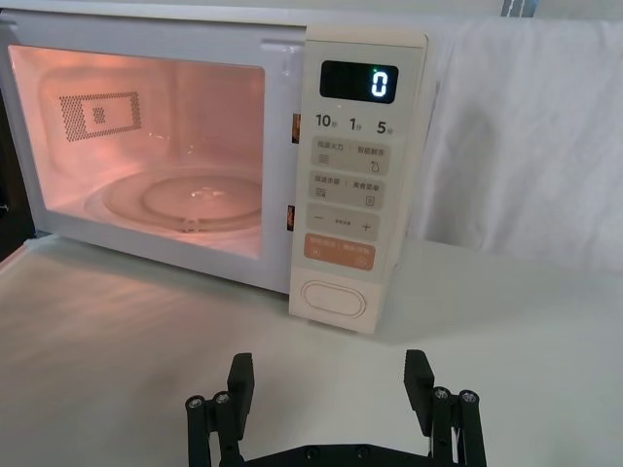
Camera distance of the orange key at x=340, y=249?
Close to 31.2 cm.
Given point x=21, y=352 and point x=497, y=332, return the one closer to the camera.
Looks like point x=21, y=352.
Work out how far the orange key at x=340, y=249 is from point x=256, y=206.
Around 19.6 cm, point to point.
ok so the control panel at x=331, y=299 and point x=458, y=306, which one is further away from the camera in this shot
Point x=458, y=306 is deeper.
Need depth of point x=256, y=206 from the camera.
Somewhere near 47.9 cm.
